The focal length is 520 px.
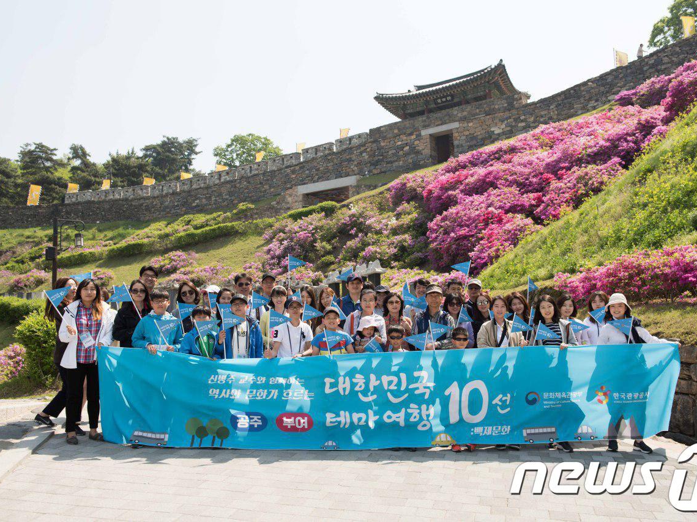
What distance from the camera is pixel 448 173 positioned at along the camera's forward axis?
20022 mm

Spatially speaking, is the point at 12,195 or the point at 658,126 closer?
the point at 658,126

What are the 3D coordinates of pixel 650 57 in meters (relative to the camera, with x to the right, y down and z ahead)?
(12.22, -8.22, 20.95)

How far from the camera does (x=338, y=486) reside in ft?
13.6

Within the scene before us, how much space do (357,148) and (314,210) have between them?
5.68 meters

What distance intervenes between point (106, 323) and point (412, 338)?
139 inches

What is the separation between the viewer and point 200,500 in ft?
12.9

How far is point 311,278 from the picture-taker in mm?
19436

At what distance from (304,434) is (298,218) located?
68.4 ft

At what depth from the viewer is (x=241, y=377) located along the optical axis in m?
5.61

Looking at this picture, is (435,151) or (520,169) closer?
(520,169)

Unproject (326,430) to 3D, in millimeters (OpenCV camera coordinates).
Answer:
(-222, 1719, 5318)

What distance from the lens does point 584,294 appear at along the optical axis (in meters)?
8.19

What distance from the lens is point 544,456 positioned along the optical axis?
190 inches

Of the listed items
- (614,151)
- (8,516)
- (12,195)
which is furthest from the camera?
(12,195)

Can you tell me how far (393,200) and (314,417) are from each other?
55.0ft

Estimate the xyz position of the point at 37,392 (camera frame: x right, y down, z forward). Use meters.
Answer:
(-6.27, 2.64, 10.70)

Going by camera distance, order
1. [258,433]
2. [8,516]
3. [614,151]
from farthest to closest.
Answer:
[614,151]
[258,433]
[8,516]

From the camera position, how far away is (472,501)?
3776 mm

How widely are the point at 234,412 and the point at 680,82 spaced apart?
15344 mm

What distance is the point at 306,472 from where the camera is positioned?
4555 millimetres

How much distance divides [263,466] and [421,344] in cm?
211

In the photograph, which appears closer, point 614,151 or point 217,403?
point 217,403
